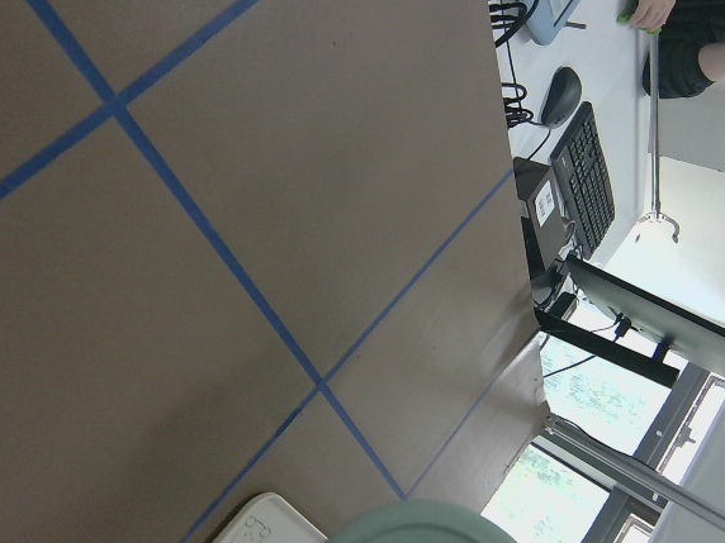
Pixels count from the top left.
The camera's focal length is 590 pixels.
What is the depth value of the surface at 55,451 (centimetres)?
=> Around 46.0 centimetres.
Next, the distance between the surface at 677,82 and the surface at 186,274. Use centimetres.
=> It comes to 119.6 centimetres.
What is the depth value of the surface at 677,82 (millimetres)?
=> About 1247 millimetres from the camera.
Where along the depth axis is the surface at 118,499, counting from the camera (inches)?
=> Approximately 20.7 inches.
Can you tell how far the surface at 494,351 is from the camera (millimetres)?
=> 1000 millimetres.
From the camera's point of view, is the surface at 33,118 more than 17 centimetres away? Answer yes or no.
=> Yes
